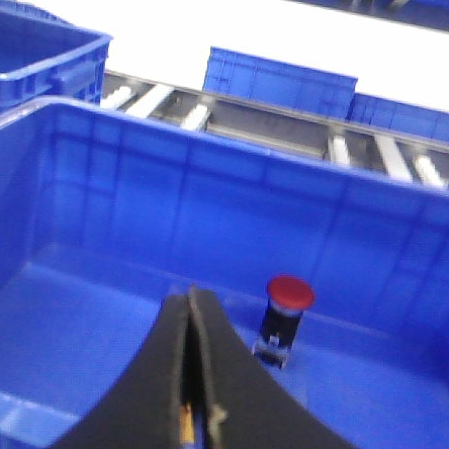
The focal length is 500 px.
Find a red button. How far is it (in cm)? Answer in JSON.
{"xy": [289, 292], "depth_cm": 40.2}
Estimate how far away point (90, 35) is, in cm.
75.1
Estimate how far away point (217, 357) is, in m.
0.084
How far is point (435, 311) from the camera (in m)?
0.458
